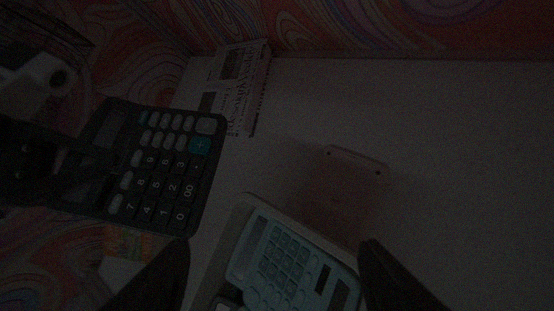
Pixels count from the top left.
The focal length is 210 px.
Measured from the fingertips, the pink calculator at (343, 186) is 30.0 centimeters away.
